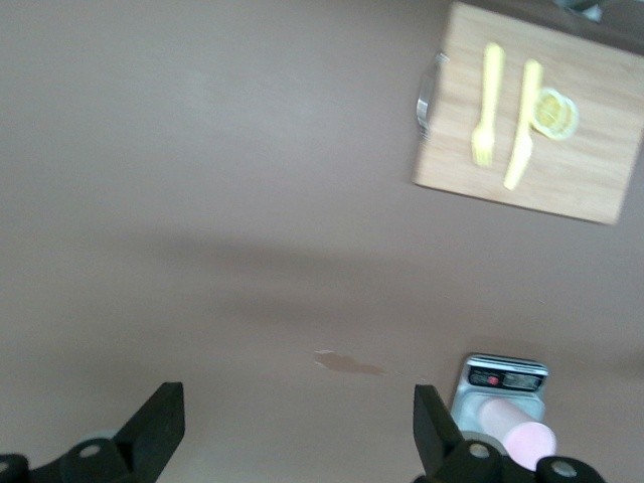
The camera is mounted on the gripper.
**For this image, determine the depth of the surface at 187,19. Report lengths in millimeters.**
471

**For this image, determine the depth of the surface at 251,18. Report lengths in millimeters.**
482

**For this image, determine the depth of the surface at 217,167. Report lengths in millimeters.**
509

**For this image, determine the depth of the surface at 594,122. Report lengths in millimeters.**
569

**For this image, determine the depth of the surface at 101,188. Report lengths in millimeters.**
493

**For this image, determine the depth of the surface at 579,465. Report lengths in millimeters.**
94

